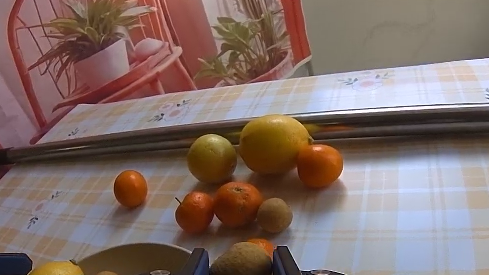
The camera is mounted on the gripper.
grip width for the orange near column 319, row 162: 3.8 cm
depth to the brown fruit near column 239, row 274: 13.7 cm
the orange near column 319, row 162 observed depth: 29.2 cm
